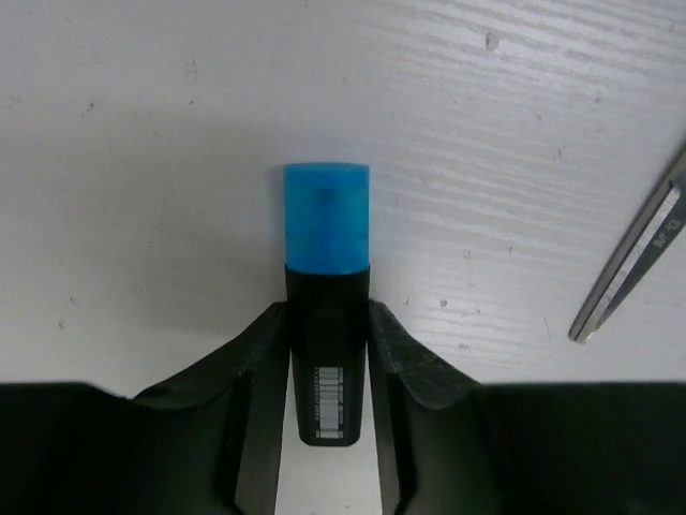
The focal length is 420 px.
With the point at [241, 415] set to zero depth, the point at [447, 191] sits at 6.3 centimetres.
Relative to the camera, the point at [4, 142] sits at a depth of 13.0 centimetres.
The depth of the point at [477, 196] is 13.6 centimetres.
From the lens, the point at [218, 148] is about 13.1 centimetres away.
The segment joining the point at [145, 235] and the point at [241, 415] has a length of 9.1 centimetres.
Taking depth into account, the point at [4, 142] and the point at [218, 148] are 6.7 centimetres apart.
